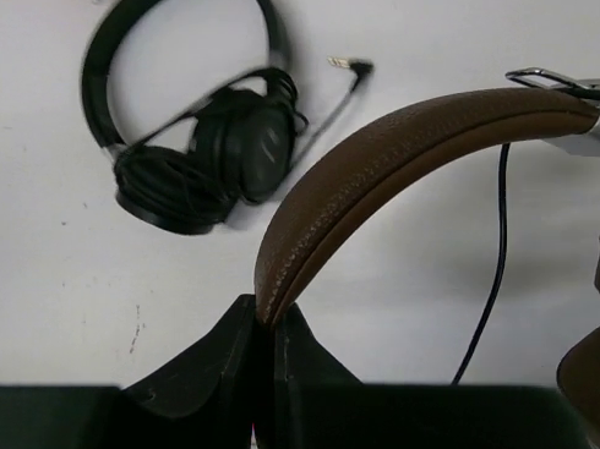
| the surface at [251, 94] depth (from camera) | 27.5 centimetres |
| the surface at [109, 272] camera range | 36.8 centimetres |
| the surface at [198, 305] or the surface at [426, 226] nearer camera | the surface at [426, 226] |
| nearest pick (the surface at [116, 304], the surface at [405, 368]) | the surface at [405, 368] |
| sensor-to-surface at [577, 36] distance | 27.2 centimetres |
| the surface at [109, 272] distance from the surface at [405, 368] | 23.2 centimetres |
